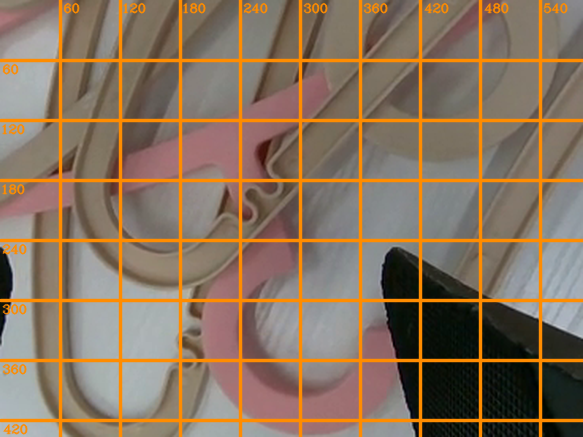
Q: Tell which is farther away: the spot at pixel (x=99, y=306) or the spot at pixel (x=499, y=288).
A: spot at pixel (x=99, y=306)
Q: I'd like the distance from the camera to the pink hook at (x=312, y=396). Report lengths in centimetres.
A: 25.2
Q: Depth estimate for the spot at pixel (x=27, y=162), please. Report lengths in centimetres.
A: 25.9
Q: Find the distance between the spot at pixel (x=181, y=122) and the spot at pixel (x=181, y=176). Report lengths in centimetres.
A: 2.4
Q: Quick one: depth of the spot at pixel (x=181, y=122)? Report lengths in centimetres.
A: 26.6
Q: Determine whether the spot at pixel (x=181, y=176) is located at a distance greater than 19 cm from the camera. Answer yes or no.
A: yes
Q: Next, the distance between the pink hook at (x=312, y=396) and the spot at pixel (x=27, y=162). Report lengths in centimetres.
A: 15.5
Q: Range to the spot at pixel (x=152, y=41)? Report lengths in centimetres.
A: 23.9
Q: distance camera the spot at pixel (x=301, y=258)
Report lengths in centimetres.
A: 25.8
